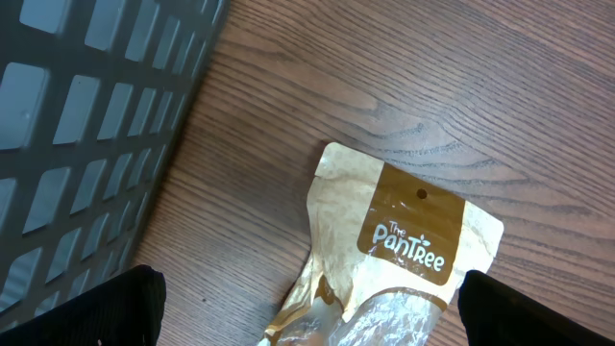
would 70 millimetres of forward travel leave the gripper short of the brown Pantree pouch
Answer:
yep
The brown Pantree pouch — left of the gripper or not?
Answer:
nope
